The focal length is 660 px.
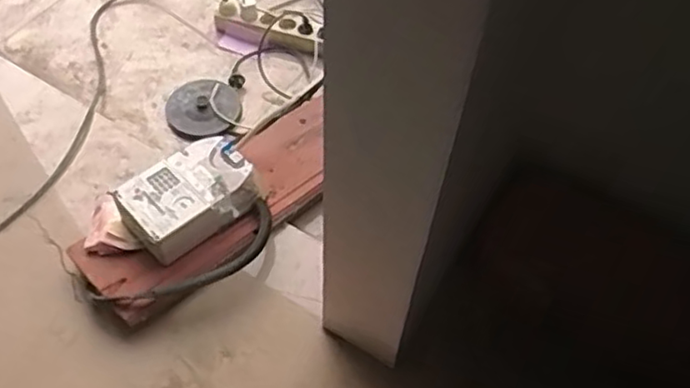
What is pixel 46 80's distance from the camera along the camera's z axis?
1.362 meters

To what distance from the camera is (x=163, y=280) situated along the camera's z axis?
1022 mm

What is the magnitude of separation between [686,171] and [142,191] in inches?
30.41

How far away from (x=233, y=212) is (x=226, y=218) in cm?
1.8

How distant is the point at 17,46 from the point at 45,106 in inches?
8.36

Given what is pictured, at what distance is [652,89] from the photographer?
0.617 metres

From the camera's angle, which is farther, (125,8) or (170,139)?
(125,8)

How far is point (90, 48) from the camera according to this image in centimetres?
139.6

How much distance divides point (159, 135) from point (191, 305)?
1.238 ft

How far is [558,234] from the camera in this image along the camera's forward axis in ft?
2.885

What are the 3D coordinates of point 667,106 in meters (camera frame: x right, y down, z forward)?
(0.306, -0.083, 0.628)

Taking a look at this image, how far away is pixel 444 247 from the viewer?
37.45 inches

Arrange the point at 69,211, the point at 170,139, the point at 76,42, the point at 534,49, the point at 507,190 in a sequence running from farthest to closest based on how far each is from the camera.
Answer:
the point at 76,42 → the point at 170,139 → the point at 69,211 → the point at 507,190 → the point at 534,49

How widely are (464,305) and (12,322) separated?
0.713m

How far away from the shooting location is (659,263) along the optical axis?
84.7cm

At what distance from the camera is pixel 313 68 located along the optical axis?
1417 mm

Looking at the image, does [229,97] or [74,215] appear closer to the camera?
[74,215]

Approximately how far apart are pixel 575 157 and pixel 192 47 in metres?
0.936

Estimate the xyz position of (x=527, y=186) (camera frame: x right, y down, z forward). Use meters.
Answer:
(0.233, -0.009, 0.841)

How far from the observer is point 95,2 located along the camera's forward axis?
1455 millimetres

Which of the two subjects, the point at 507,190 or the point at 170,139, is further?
the point at 170,139

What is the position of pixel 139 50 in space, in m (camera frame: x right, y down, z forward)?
(-0.433, -0.303, 1.394)

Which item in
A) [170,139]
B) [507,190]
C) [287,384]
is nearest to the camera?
[507,190]
